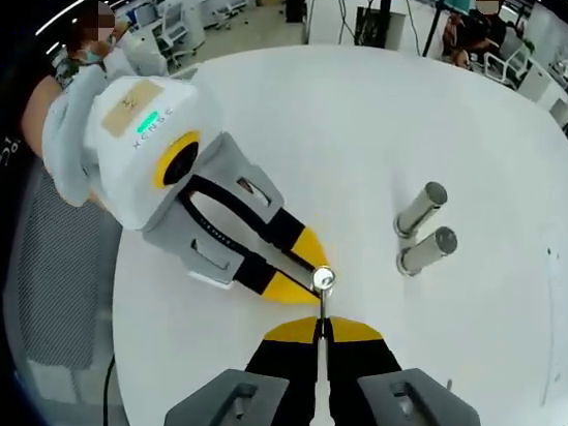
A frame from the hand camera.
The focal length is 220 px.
From the surface at (369,312) to the surface at (434,310) it is 6.2 centimetres.
The surface at (156,243) lies at roughly 11.6 centimetres from the camera.
From where the picture was taken, the surface at (369,312) is about 15.7 centimetres away.
The surface at (301,307) lies at roughly 16.8 centimetres from the camera.
The surface at (223,252) appears at a camera distance of 13.1 centimetres.
